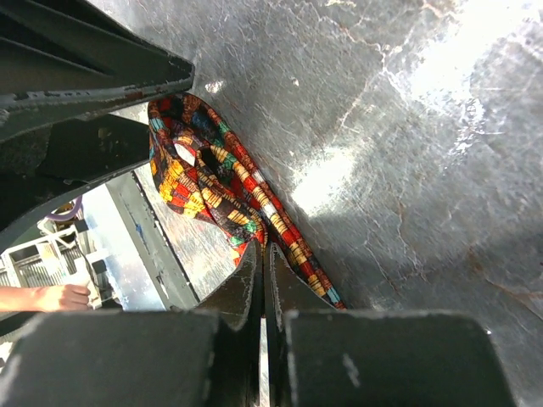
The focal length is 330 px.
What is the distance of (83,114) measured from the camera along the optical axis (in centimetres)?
11.9

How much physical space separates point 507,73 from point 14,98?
0.13m

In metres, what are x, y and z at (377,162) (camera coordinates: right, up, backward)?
(0.031, 0.012, -0.097)

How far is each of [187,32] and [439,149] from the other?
0.13 meters

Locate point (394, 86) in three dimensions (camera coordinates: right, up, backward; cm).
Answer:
(3.2, 3.0, -8.5)

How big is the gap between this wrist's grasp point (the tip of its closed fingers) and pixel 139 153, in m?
0.09

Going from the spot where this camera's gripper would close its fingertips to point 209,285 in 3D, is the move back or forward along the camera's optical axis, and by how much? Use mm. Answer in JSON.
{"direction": "forward", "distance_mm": 101}

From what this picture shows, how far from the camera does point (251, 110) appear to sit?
0.447 ft

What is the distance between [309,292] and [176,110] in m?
0.11

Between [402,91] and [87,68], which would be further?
[87,68]

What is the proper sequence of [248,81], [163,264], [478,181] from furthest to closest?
1. [163,264]
2. [248,81]
3. [478,181]

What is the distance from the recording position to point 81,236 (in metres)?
0.81

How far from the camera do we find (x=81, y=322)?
1.33 inches

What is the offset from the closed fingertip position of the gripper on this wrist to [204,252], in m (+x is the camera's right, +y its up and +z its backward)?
(-0.045, -0.013, -0.086)

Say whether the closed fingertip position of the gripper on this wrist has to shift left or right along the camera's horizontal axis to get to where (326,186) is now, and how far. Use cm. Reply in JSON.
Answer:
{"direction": "right", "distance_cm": 2.2}

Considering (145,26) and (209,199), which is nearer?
(209,199)

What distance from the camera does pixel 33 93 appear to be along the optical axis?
103 millimetres

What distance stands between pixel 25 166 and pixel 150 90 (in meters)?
0.07

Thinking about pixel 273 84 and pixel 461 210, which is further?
pixel 273 84

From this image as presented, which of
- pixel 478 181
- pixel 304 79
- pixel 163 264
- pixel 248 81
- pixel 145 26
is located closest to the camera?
pixel 478 181

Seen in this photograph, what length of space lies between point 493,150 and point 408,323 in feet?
0.19

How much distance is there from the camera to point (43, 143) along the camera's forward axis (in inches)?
6.23

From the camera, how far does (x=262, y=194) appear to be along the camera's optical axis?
0.456 feet

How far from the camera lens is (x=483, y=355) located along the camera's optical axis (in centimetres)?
3.1

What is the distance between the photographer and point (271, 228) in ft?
0.45

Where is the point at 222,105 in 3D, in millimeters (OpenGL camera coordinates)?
(-22, 45, -152)
